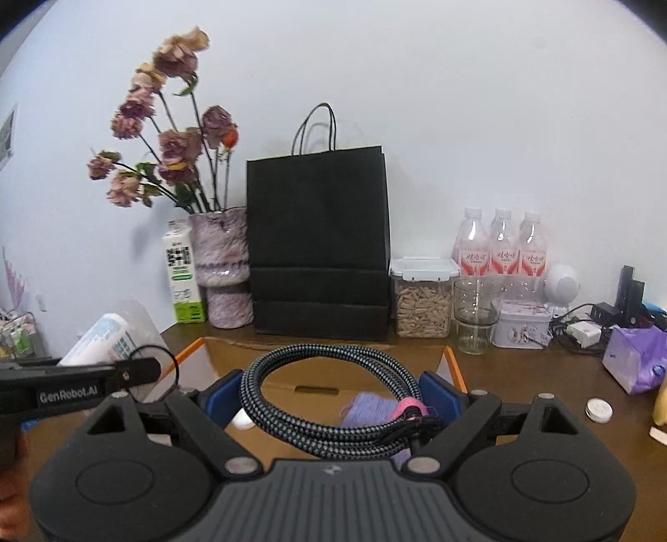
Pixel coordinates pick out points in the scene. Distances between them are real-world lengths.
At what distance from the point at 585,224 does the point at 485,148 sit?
27.5 centimetres

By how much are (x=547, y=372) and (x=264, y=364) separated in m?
0.446

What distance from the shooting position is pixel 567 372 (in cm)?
37.5

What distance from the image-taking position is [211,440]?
0.208ft

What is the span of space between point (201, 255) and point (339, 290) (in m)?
0.280

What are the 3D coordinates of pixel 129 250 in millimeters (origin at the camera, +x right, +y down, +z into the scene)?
(-613, -150, 775)

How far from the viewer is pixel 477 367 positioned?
42.9 centimetres

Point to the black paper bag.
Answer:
(318, 246)

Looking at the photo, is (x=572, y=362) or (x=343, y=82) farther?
(x=343, y=82)

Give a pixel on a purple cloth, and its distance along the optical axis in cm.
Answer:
(369, 410), 34.3 cm

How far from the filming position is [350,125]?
1.779ft

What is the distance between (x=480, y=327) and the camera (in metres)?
0.470

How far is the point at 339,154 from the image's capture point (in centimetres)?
46.7

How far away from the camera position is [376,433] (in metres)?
0.103

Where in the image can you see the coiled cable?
(333, 400)

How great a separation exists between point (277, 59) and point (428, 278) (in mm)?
562

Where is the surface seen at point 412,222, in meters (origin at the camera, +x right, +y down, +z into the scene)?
(0.153, -0.154, 0.580)

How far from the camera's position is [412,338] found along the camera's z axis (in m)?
0.540

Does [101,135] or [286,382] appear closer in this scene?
[286,382]
